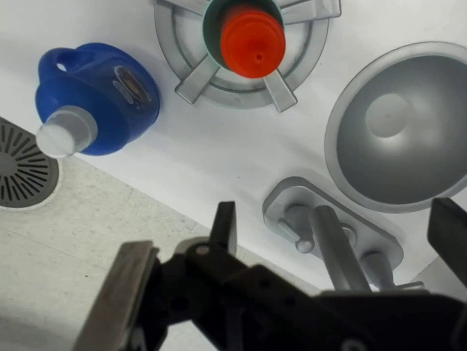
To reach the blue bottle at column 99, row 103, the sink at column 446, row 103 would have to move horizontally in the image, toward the left.
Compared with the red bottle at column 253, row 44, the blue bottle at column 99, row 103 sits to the left in the photo.
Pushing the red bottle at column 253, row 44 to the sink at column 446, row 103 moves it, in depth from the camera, farther
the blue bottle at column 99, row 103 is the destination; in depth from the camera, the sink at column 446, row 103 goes closer
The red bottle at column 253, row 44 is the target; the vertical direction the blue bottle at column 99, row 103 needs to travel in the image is up.
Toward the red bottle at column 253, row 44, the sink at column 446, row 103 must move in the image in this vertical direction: up.
